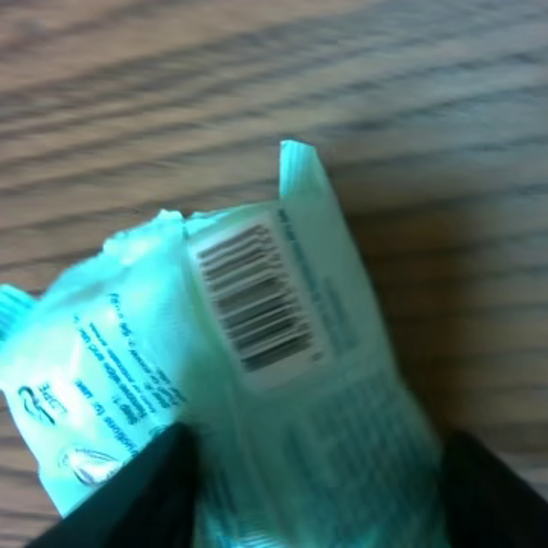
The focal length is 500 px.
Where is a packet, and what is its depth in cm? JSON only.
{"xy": [154, 350], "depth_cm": 8.9}
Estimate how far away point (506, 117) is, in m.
0.10
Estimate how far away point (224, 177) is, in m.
0.11
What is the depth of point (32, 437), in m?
0.10
